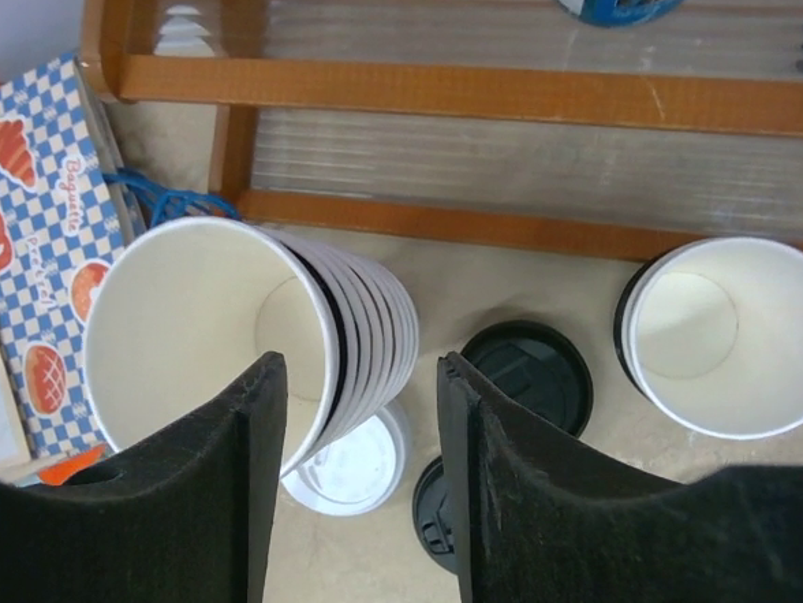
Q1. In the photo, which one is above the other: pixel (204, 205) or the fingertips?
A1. pixel (204, 205)

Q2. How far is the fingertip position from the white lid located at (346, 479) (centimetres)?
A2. 25.5

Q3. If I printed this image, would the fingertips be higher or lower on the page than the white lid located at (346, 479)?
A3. higher

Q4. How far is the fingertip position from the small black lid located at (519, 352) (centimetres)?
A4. 23.5

